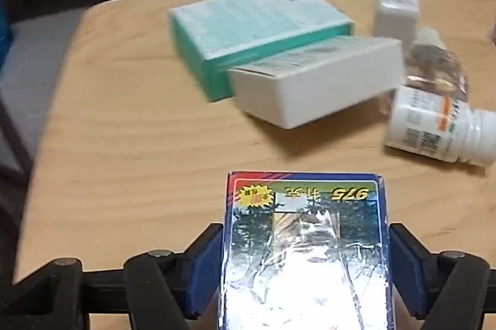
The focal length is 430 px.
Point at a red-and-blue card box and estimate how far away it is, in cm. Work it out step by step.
Position in the image: (305, 261)
Endpoints: (223, 262), (389, 265)
Size in the image = √((389 − 223)² + (265 − 262)²) = 166 px
Real size ≈ 5.1 cm
Distance = focal length × real size / size in the image = 430 × 5.1 / 166 = 13.2 cm
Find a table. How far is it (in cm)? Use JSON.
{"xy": [146, 145], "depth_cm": 22.0}
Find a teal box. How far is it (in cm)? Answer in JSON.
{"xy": [250, 35], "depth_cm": 24.8}
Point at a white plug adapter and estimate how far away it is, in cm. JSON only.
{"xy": [396, 15], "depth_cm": 27.0}
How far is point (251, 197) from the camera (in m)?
0.139
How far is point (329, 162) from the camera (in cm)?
22.1
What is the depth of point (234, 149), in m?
0.223
